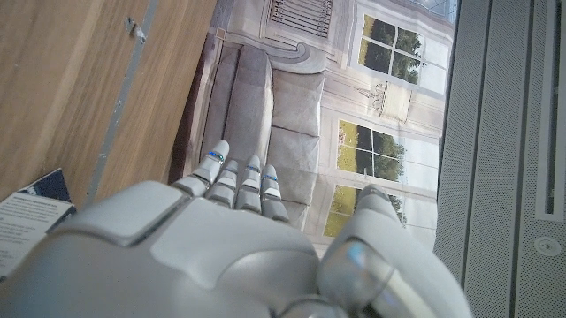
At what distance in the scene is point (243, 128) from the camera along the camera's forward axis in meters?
0.521

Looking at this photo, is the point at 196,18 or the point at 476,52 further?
the point at 476,52

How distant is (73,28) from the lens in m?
0.157

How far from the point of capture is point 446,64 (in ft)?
2.286

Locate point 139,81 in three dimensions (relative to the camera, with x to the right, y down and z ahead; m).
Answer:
(-0.203, -0.108, 0.273)

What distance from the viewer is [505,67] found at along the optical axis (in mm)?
1021

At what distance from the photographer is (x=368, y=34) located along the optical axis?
64.0 centimetres

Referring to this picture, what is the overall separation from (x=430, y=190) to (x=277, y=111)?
22.22 inches

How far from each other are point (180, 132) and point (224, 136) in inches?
4.15

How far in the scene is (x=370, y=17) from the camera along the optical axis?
0.638 meters

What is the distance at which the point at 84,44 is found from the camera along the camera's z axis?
0.559 ft

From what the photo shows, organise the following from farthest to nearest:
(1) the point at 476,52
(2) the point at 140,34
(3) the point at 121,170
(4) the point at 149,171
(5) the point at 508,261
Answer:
(1) the point at 476,52 > (5) the point at 508,261 > (4) the point at 149,171 > (3) the point at 121,170 > (2) the point at 140,34

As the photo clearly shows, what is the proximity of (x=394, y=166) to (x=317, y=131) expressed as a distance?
0.935 ft

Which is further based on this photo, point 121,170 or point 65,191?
point 121,170

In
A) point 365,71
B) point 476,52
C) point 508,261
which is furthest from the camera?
point 476,52

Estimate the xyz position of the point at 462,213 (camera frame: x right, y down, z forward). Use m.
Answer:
(1.015, 0.251, 1.125)

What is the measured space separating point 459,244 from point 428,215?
74.2 cm

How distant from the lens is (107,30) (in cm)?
19.3

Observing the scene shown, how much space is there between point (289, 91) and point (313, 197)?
0.293 m

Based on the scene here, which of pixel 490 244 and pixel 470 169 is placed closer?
pixel 490 244

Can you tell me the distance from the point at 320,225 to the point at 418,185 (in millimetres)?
359

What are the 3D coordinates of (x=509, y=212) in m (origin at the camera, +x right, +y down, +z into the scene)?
(1.083, 0.208, 0.950)

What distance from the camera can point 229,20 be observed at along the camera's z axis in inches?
21.43
